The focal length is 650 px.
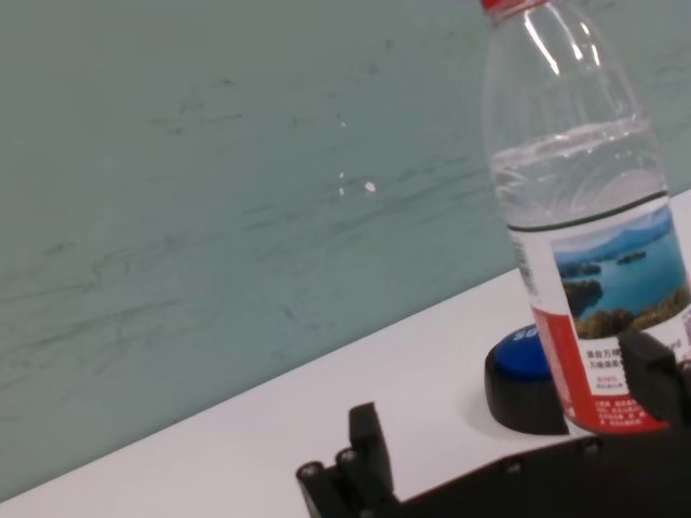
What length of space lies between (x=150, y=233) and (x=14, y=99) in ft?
0.426

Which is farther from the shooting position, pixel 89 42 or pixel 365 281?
pixel 365 281

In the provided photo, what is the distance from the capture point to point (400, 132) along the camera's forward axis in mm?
568

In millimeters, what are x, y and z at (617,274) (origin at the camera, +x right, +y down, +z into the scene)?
(96, 1, 238)

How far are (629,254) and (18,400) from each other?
0.440 meters

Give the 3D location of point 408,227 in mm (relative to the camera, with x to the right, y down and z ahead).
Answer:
(50, -40, 582)

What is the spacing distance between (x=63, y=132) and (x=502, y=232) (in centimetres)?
38.5

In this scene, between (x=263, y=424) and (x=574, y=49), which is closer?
(x=574, y=49)

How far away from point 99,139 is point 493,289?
35.1 centimetres

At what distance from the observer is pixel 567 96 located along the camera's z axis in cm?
23.2

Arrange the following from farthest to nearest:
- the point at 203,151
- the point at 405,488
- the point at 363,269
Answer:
the point at 363,269, the point at 203,151, the point at 405,488

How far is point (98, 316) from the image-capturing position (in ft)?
1.635

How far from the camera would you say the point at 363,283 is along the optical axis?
573 mm

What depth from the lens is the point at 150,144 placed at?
49.7 cm

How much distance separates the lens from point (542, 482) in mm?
133

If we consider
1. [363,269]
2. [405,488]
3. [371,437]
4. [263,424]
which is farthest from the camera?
[363,269]

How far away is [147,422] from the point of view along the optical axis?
52.0 centimetres

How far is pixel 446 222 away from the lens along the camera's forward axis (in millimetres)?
595

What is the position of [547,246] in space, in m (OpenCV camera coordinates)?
(0.073, -0.009, 0.245)

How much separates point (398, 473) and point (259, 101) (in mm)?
314

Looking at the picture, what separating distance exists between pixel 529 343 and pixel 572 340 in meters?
0.106

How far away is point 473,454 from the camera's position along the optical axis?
1.139ft

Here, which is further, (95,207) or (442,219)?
(442,219)
